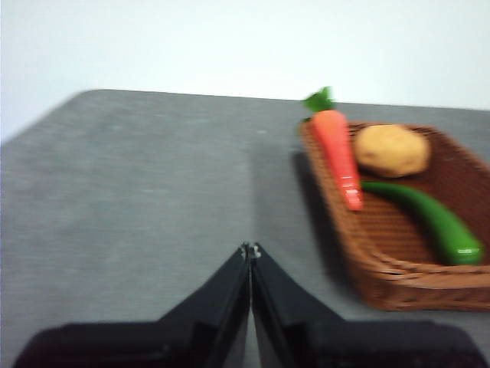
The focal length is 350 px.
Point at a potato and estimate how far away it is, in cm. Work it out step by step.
Pixel: (392, 150)
Opposite edges: (392, 124), (392, 177)
Size in the image = 177 - 124 = 53 px
Real size ≈ 6.7 cm
Depth = focal length · real size / size in the image = 350 · 6.7 / 53 = 44.2 cm
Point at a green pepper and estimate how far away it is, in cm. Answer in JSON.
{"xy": [429, 218], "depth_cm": 32.9}
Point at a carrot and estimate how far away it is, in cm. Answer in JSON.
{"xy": [338, 153], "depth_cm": 40.0}
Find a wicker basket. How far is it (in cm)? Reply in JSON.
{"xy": [383, 277], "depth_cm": 22.7}
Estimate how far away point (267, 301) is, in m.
0.089
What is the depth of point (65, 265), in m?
0.292
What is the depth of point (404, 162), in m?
0.427
